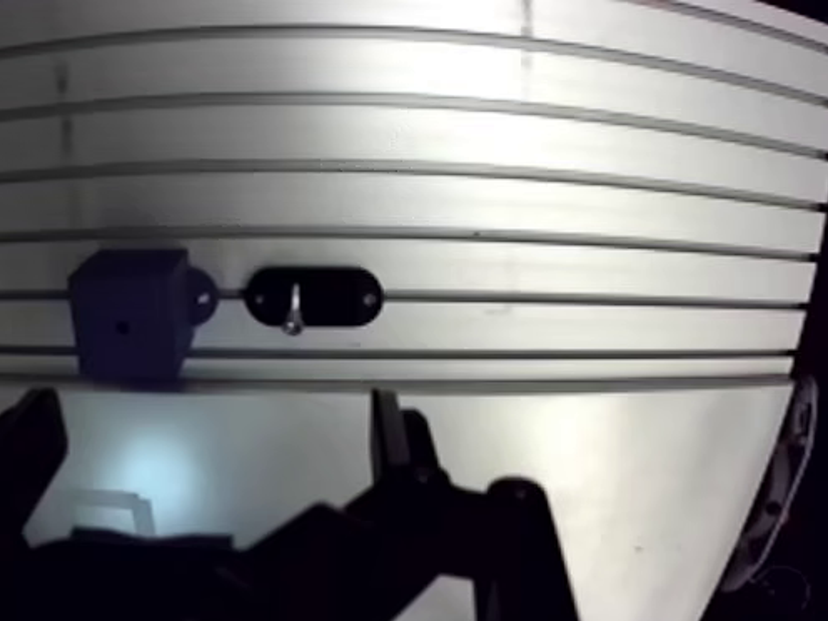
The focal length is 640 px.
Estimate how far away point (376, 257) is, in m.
0.48
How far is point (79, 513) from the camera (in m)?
0.56
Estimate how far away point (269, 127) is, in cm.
44.5
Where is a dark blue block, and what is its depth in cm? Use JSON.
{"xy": [141, 297], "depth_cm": 42.0}
